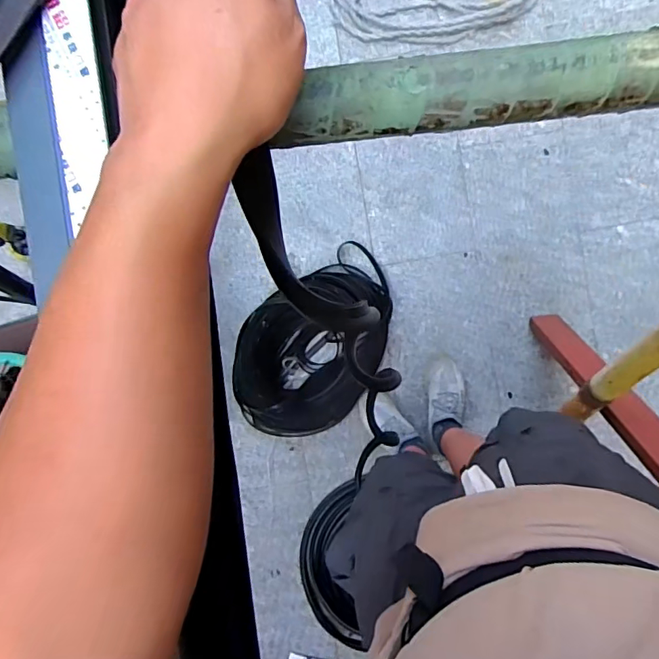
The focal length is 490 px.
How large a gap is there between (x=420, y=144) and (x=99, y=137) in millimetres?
1276

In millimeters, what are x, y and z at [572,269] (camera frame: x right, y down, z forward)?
(691, -171, 1379)

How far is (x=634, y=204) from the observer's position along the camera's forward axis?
1.37 m

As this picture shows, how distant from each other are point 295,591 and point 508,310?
1.03 metres

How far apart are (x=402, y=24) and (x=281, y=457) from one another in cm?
129.7

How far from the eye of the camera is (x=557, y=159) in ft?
4.53

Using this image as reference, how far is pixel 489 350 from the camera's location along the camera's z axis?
4.603 ft

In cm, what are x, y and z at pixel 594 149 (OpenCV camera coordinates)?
(74.6, -50.6, 136.7)

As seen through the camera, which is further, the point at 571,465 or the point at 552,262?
the point at 552,262

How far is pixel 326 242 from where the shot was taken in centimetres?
140.7

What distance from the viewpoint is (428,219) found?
55.38 inches

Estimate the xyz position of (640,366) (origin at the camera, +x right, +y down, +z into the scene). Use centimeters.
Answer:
(52.3, 6.3, 81.4)

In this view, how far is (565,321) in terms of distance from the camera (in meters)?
1.37

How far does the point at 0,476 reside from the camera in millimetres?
193

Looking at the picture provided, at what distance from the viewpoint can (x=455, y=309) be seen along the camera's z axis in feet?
4.58

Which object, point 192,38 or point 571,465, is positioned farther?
point 571,465

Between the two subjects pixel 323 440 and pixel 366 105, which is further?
pixel 323 440

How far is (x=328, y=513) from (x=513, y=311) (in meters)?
0.79

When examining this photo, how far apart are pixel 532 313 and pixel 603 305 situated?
20.1 centimetres

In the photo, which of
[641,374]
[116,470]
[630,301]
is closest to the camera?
[116,470]

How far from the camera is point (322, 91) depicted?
1.079 feet

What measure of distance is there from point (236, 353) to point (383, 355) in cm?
41.3

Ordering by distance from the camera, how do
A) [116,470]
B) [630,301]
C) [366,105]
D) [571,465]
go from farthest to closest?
1. [630,301]
2. [571,465]
3. [366,105]
4. [116,470]
